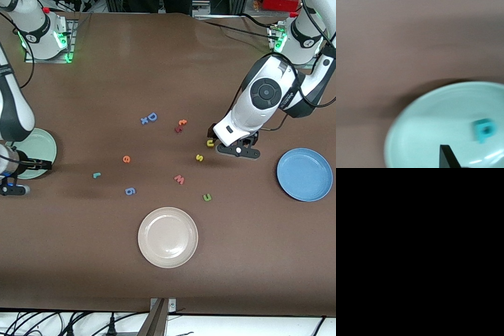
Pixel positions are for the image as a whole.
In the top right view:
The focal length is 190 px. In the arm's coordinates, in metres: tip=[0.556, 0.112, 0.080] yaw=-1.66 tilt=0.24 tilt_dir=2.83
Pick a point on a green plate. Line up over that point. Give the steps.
Green plate: pixel (437, 123)
Going straight down, the gripper lands at: (393, 103)
Gap right in the image ≈ 0.057 m
Gap up in the image ≈ -0.026 m
Image right, in the arm's axes = (cos(yaw), sin(yaw)) = (cos(-1.66), sin(-1.66)) = (-0.089, -0.996)
Image up, in the arm's axes = (-sin(yaw), cos(yaw)) = (0.996, -0.089)
Move = gap right × image right + gap up × image up = 0.057 × (-0.089, -0.996) + (-0.026) × (0.996, -0.089) = (-0.031, -0.054) m
Target = tip + move = (0.556, 0.112) + (-0.031, -0.054) = (0.525, 0.058) m
Distance to move = √((-0.031)² + (-0.054)²) = 0.062 m
Lined up already (within 0.02 m)? 0.062 ≥ 0.02, so no
